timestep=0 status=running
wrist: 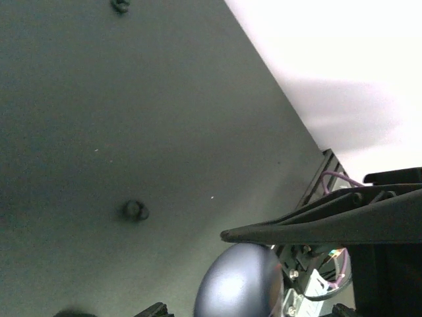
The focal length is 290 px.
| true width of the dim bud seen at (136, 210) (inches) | 1 |
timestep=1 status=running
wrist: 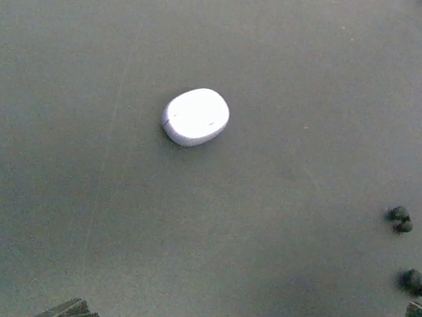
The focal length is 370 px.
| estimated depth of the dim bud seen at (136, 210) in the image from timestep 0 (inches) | 12 |
